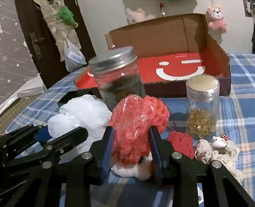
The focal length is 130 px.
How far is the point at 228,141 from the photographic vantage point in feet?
0.399

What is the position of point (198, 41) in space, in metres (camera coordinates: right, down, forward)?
(0.237, -0.203, 0.367)

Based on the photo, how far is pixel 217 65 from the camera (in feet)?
0.811

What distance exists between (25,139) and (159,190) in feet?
0.571

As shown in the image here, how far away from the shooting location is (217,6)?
733 millimetres

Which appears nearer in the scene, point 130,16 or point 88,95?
point 88,95

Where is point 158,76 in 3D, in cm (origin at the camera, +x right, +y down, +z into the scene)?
(7.9, -6.9, 33.3)

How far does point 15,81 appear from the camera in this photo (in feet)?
2.414

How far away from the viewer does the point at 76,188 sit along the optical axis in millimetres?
51

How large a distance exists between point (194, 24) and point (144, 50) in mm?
209

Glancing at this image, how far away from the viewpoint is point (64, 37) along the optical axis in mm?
1103

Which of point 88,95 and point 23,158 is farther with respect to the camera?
point 88,95

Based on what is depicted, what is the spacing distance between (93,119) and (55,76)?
120.1cm

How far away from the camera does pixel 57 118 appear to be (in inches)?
5.77

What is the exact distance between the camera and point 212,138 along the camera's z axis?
0.437 feet

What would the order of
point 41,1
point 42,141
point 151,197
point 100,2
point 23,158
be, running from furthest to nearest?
point 100,2 > point 41,1 > point 42,141 > point 151,197 > point 23,158

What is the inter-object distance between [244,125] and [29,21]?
1.425 meters
